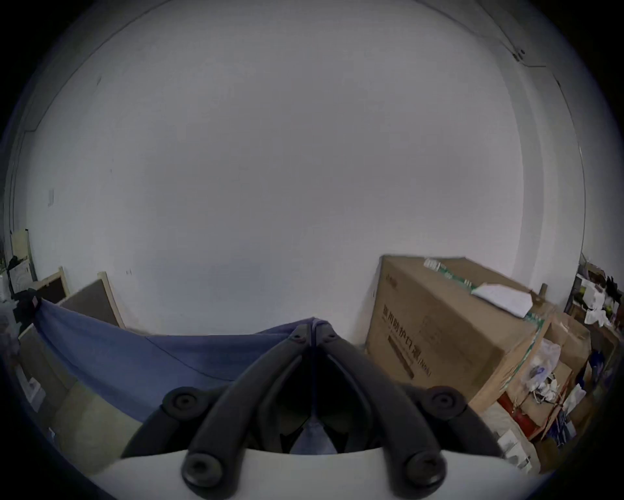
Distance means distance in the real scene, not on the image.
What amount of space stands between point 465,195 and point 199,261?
1283 mm

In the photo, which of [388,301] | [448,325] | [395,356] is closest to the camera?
[448,325]

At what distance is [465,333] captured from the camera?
0.289 meters

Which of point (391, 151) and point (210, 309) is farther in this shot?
point (210, 309)

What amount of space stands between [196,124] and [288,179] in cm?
46.2

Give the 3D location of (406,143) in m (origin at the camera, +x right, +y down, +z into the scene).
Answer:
(0.391, -0.441, 0.616)

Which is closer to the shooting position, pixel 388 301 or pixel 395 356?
pixel 395 356

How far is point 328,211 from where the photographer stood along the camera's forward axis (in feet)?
2.228

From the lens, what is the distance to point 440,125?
1.919 ft

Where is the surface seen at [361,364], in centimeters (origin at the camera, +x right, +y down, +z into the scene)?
(2.1, 4.8, 6.7)

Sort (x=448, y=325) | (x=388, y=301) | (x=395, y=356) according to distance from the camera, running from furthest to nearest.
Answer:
1. (x=388, y=301)
2. (x=395, y=356)
3. (x=448, y=325)

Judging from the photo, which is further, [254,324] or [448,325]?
[254,324]

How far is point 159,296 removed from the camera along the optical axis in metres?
0.697

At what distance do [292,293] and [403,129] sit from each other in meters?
0.838

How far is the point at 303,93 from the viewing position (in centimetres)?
54.3

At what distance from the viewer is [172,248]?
0.650 meters

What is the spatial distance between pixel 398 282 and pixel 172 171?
0.990 metres

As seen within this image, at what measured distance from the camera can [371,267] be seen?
29.86 inches

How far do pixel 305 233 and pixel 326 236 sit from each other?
8.2 centimetres

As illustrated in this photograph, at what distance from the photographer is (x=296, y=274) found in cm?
73.5

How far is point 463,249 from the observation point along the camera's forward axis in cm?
76.7

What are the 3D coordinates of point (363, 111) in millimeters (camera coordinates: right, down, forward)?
(204, -547, 575)

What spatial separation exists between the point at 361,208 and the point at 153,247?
0.925 meters
